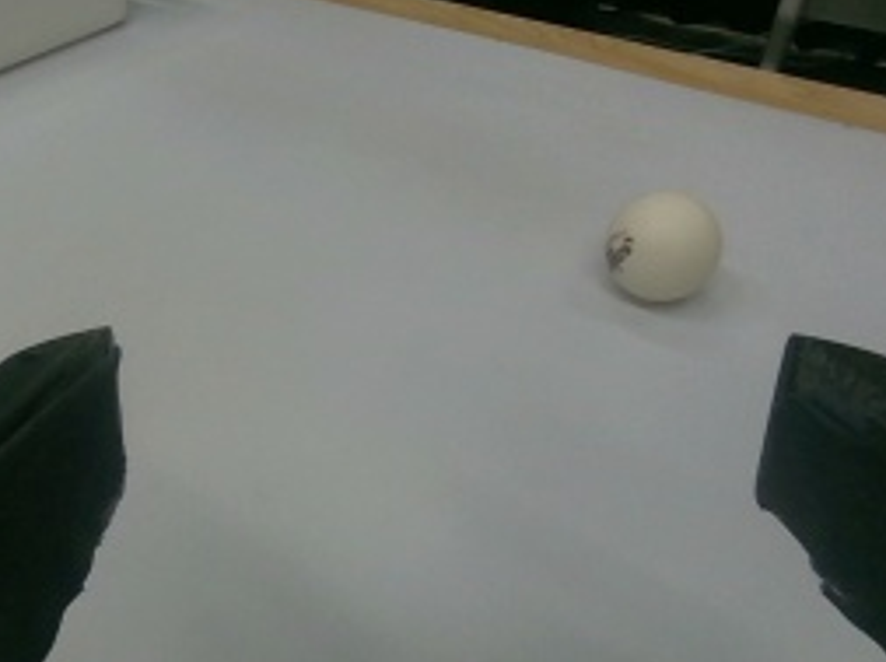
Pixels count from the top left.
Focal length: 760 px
camera depth of the ball at (x=667, y=243): 26.2 cm.
estimated width of the ball at (x=667, y=243): 3.8 cm.
